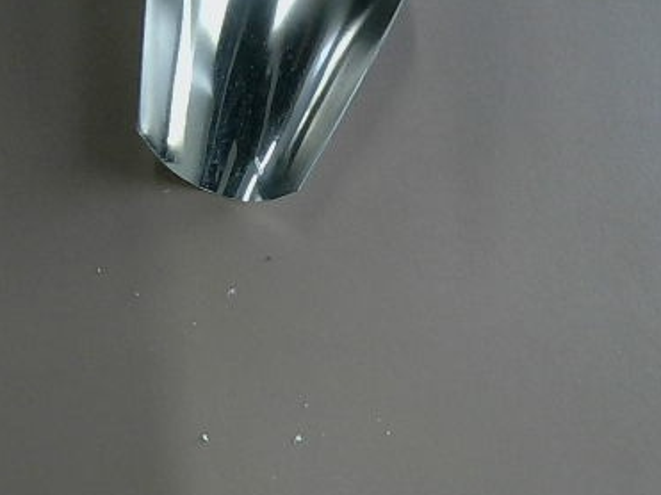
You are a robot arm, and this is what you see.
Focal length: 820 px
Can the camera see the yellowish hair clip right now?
No
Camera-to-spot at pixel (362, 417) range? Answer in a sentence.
The spot at pixel (362, 417) sits 34.5 centimeters from the camera.
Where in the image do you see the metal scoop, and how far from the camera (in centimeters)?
(262, 27), 32.3 centimeters
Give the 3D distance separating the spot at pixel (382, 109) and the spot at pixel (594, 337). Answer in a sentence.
The straight-line distance between the spot at pixel (382, 109) and the spot at pixel (594, 337) is 13.1 centimeters.
